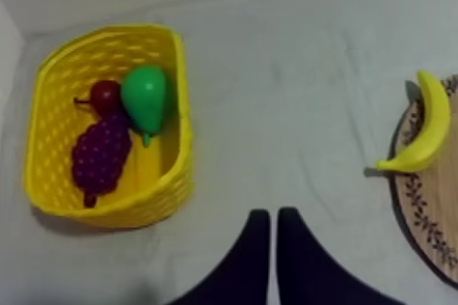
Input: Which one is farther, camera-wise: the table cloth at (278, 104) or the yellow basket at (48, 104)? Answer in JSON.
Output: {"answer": "table cloth"}
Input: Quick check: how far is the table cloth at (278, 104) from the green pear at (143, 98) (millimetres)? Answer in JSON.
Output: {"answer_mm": 177}
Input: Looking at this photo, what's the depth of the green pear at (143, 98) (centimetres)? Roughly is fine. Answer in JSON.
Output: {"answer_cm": 47}
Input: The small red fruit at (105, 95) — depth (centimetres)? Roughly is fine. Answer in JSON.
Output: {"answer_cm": 49}
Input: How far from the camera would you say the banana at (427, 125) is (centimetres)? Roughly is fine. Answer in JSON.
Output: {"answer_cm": 47}
